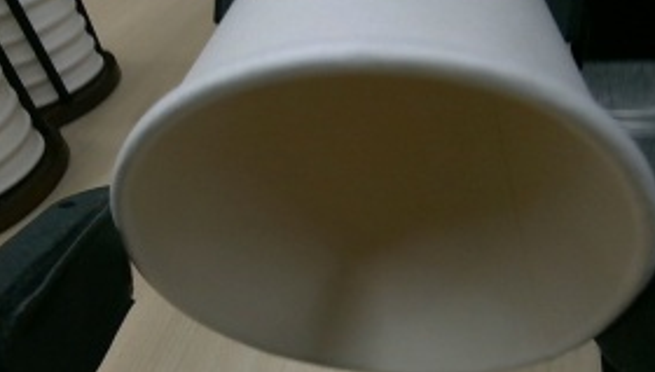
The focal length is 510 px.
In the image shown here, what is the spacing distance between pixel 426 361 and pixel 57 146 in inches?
10.65

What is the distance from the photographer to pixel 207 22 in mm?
414

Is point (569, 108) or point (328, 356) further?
point (328, 356)

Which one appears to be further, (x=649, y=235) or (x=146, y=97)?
(x=146, y=97)

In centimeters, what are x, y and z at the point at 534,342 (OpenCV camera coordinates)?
(3.3, 2.5, 8.3)

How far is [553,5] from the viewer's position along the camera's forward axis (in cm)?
10.3

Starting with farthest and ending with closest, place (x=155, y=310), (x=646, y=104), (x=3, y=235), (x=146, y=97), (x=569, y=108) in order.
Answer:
(x=646, y=104) → (x=146, y=97) → (x=3, y=235) → (x=155, y=310) → (x=569, y=108)

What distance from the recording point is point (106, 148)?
0.301 m

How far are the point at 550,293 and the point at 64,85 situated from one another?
328mm

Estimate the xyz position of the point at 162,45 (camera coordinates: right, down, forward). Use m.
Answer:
(-0.132, -0.112, 0.396)

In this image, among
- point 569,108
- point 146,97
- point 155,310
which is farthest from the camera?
point 146,97

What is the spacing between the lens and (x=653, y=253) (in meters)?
0.067

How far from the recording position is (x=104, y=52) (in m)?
0.371

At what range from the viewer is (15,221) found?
0.852ft

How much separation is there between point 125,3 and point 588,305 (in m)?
0.516

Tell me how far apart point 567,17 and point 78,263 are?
10.0 centimetres

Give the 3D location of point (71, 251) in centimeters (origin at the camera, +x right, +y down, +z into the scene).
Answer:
(-3.8, 1.0, 7.3)

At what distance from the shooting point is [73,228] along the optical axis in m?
0.077

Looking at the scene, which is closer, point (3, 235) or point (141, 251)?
point (141, 251)

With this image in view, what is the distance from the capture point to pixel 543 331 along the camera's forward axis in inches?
3.26

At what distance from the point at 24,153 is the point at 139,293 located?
12.0 cm

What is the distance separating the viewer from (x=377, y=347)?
0.308 feet
